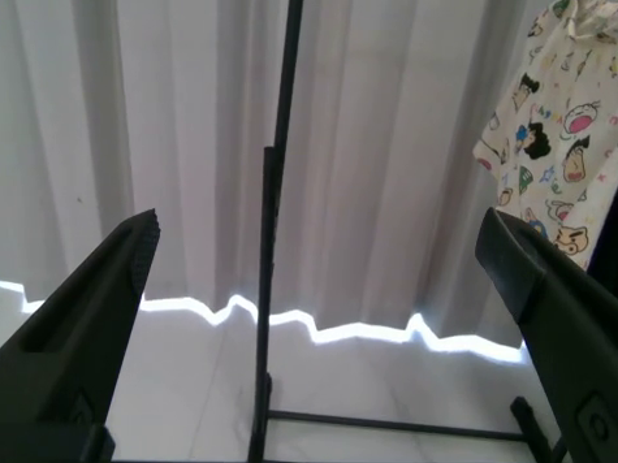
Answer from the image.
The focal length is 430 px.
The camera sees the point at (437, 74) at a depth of 1.0 metres.
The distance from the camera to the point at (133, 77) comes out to 1.0 metres.
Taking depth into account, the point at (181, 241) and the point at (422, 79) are 0.8 metres apart.
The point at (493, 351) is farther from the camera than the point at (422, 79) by 0.3 metres.
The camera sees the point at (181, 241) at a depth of 1.3 metres.
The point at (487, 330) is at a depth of 1.4 metres.
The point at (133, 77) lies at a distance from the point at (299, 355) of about 0.9 metres.
